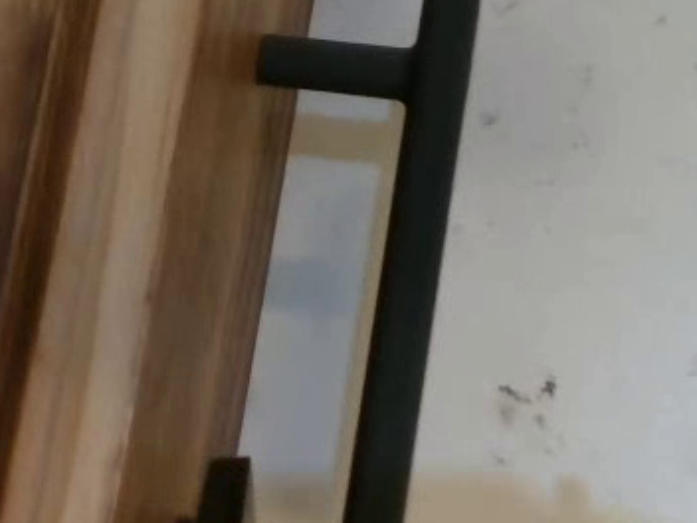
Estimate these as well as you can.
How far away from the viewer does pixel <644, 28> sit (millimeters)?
about 375 mm
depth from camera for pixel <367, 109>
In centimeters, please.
about 38.4 cm
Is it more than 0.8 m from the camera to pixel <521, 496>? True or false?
false
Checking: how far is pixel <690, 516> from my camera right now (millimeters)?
about 345 mm
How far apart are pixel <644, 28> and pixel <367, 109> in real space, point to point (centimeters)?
about 8.8 cm
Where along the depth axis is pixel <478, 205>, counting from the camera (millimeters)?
about 372 mm
